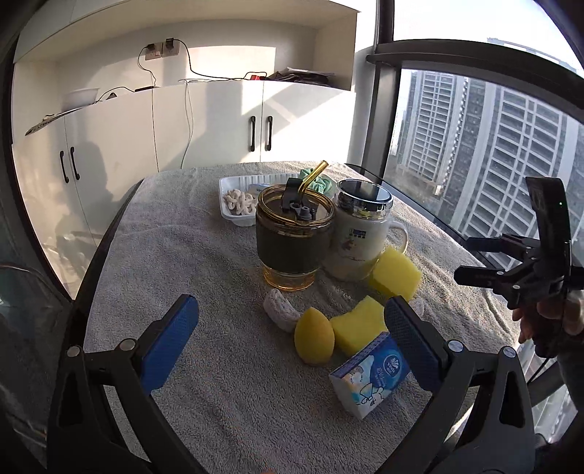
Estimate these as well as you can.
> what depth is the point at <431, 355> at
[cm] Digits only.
5.9
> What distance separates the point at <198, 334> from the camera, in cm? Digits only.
21.2
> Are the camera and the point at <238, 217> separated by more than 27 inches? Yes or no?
No.
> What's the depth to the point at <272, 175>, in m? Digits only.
0.535
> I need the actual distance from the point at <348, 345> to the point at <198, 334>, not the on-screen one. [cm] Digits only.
15.7
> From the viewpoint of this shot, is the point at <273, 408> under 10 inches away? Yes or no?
Yes.
